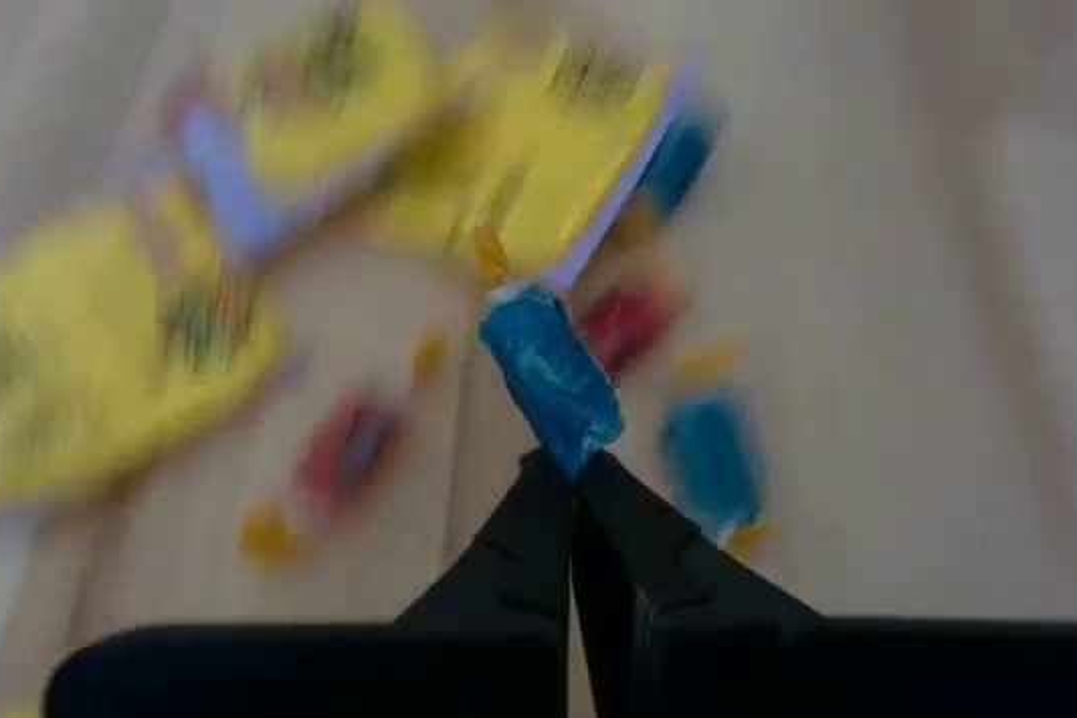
Which object is smaller, the yellow packet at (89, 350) or the blue candy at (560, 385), in terms of real physical size?
Answer: The blue candy.
If a person carried the blue candy to the yellow packet, would they be moving it farther from the camera or closer to the camera?
Answer: Farther.
If the yellow packet were picked up and set down at the blue candy, which way would it have moved across the image: left or right?
Answer: Right.
